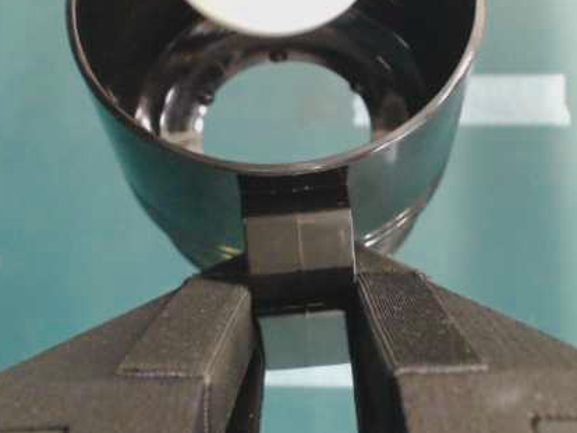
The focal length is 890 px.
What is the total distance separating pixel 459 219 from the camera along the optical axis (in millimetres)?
289

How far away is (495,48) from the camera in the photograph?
307 millimetres

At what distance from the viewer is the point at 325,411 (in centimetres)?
27.2

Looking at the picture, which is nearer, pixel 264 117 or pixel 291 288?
pixel 291 288

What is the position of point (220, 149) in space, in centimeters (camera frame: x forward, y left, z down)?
(29.5, 2.2, -2.2)

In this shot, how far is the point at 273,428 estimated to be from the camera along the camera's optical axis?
0.892 ft

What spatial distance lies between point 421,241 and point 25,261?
0.132 meters

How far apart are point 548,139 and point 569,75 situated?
0.025m

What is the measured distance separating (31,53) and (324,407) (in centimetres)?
16.5

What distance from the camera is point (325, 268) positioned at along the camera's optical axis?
0.130m

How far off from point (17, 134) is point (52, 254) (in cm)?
4.7

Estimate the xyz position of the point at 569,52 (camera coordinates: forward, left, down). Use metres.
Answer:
(0.304, -0.097, -0.057)

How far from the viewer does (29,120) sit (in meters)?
0.315

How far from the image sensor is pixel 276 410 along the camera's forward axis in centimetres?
27.4

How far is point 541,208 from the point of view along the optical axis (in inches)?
11.31

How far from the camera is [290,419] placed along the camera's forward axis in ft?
0.894

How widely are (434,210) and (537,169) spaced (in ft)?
0.122

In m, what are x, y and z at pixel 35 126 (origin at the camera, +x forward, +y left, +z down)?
(0.314, 0.089, -0.032)

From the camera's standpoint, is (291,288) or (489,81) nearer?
(291,288)

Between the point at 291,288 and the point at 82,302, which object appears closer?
the point at 291,288
